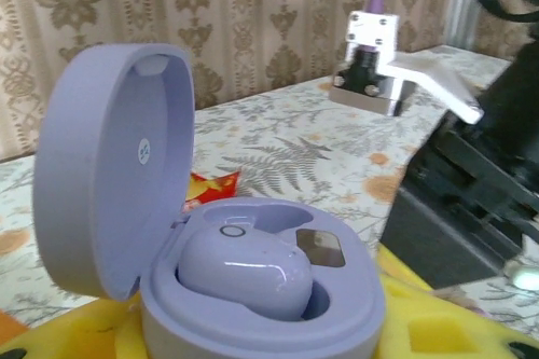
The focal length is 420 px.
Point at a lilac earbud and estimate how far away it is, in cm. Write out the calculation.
Position in the image: (238, 263)
Opposite edges: (185, 245), (311, 290)
Apparent span = sqrt((311 - 185)^2 + (290 - 245)^2) = 134 px
Real span ≈ 2.0 cm
Distance = focal length * real span / apparent span = 420 * 2.0 / 134 = 6.3 cm
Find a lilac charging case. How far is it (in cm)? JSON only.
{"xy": [114, 155], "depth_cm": 7.0}
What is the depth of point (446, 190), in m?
0.20
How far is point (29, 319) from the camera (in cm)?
27.2
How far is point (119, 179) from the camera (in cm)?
7.2
